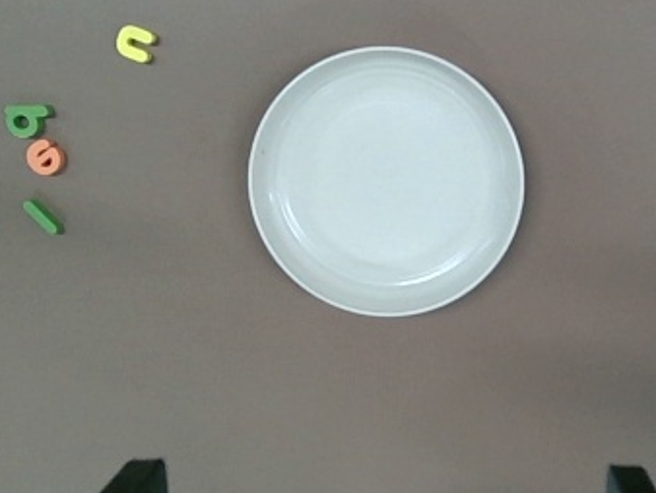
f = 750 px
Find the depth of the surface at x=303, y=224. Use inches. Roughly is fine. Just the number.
23
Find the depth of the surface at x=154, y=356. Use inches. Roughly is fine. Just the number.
25
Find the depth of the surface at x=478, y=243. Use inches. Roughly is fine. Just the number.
22
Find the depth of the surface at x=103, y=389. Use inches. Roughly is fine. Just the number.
26
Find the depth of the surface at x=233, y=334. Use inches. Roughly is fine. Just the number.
24
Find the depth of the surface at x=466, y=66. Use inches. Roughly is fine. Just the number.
21
